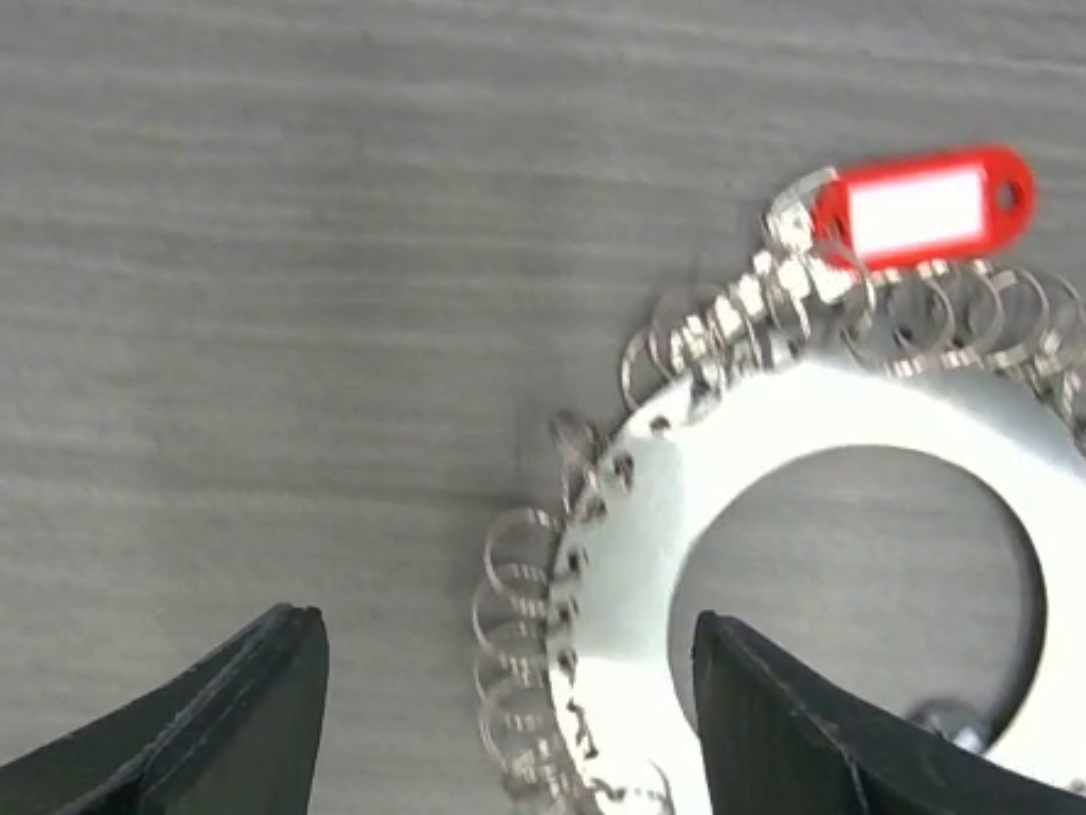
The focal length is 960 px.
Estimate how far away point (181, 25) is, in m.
0.192
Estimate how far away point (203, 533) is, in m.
0.206
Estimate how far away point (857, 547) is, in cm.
21.4
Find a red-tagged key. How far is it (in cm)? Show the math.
Position in the image: (962, 203)
Edge pixels: (813, 229), (1032, 193)
Size in pixels = √((1032 − 813)² + (229 − 193)²) = 222 px
True size ≈ 4.8 cm
Depth = focal length × true size ÷ size in pixels = 960 × 4.8 ÷ 222 = 20.8 cm
